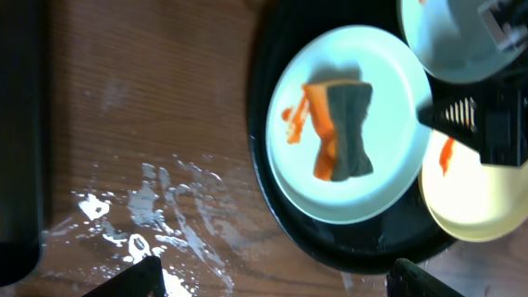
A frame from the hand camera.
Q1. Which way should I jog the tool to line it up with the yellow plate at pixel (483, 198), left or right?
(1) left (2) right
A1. 2

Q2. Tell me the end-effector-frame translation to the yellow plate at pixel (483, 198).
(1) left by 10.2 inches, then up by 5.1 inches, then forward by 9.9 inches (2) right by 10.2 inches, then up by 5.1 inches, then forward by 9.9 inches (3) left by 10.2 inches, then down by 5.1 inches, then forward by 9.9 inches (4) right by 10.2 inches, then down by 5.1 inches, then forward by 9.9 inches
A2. 4

